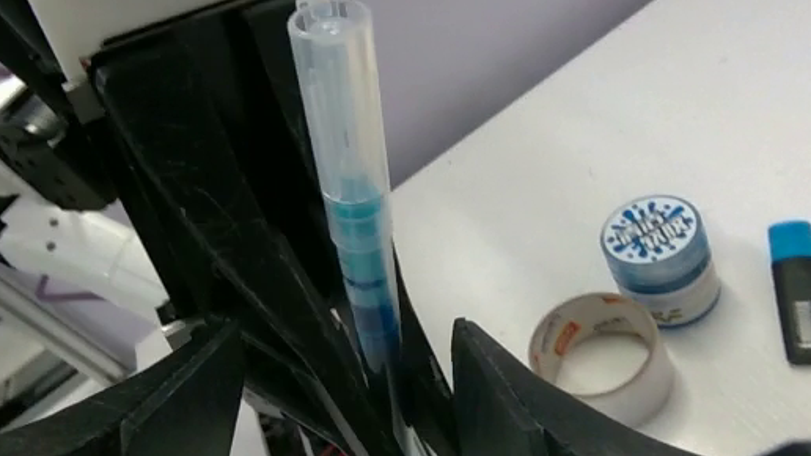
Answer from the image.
| distance from fingertips to the pen | 6 cm. |
| the blue-capped highlighter side-to-side offset | Right by 27 cm. |
| the blue-capped highlighter distance along gripper axis | 14 cm. |
